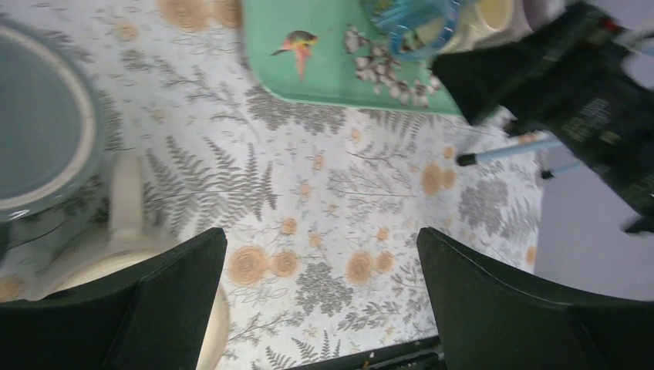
### how far sideways is the handle near [126, 192] from the tool tip
Reply in plain English.
11.4 centimetres left to line up with the handle near [126, 192].

### What lateral offset separates the green tray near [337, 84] from the gripper's fingertips? Reply in plain English.
Should be 1.2 centimetres right.

### How much more must the gripper move forward for its fingers to be level with the green tray? Reply in plain English.
24.6 centimetres in the pointing direction.

### What forward distance along the gripper's axis separates the fingertips from the light blue mug near [398, 15]? Reply in plain English.
That'd be 28.9 centimetres.

### right of the claw: the light blue mug near [398, 15]? (yes/no)
Yes

